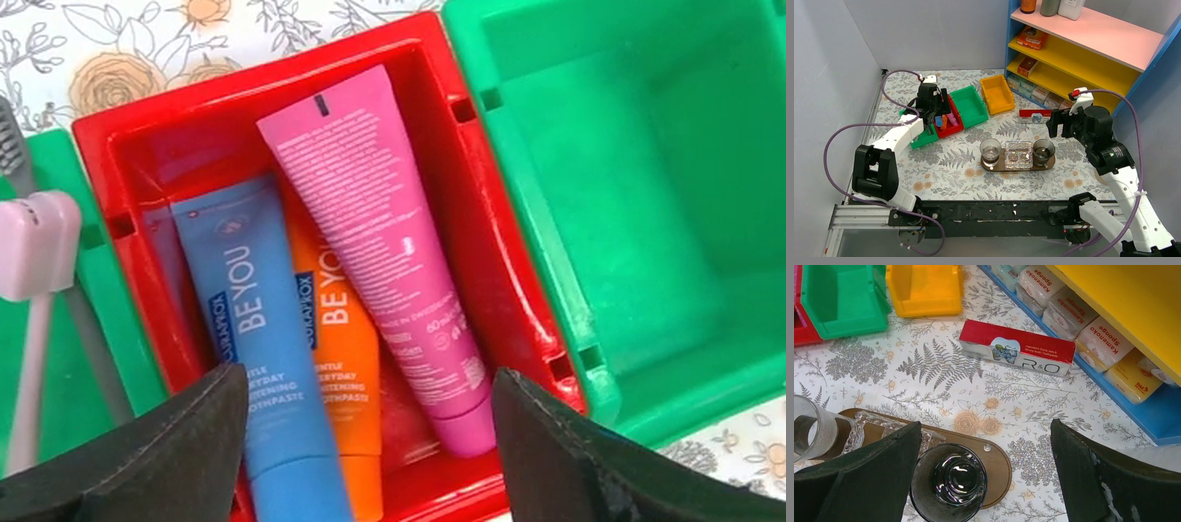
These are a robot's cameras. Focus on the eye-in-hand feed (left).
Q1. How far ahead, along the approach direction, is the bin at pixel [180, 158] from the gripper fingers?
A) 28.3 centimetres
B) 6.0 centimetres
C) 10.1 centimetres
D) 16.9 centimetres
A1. C

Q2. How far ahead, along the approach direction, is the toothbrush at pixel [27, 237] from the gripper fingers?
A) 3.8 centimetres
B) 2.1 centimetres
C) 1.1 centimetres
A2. A

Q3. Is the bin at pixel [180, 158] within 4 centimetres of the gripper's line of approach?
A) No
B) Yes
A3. A

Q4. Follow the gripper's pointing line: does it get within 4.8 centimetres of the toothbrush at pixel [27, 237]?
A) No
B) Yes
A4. A

